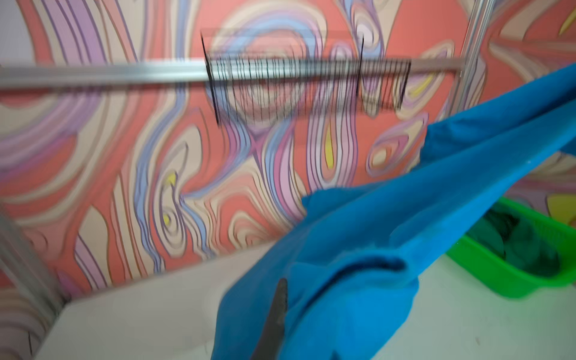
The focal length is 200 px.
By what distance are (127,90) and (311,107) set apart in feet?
1.35

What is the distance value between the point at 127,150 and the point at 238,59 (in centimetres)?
30.6

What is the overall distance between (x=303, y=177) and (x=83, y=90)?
51.6cm

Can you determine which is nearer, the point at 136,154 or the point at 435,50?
the point at 136,154

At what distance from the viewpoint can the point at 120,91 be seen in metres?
0.40

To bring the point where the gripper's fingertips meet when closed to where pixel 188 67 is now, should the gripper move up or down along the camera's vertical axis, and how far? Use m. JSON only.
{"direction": "up", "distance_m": 0.256}

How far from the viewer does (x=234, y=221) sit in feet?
1.94

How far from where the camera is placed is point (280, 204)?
0.62 m

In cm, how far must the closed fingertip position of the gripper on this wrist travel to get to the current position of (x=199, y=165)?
47.3

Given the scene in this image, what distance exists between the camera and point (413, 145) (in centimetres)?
72.2

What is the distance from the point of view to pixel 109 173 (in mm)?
443

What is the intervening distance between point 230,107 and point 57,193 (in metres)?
0.40

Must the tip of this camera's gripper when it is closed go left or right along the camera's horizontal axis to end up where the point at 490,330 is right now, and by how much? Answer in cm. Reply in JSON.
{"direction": "right", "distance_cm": 39.2}

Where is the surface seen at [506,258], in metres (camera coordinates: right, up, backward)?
(0.549, -0.194, -0.507)

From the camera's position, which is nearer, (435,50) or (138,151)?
(138,151)

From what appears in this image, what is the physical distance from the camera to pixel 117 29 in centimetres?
36.6

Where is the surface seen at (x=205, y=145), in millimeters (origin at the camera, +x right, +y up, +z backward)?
(-205, 72, -491)

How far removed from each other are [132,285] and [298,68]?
0.65m

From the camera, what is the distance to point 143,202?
19.21 inches

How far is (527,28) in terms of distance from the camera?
1.693 ft

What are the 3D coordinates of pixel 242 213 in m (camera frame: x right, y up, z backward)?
(-0.137, -0.100, -0.590)

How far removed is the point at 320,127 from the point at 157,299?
1.894 feet

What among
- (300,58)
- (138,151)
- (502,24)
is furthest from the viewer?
(502,24)

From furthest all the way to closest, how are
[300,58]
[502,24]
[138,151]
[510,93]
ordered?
[502,24], [300,58], [138,151], [510,93]

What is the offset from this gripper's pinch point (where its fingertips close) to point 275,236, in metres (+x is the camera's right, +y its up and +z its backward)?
(-0.045, -0.132, -0.565)

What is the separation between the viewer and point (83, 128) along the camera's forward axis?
0.40 metres
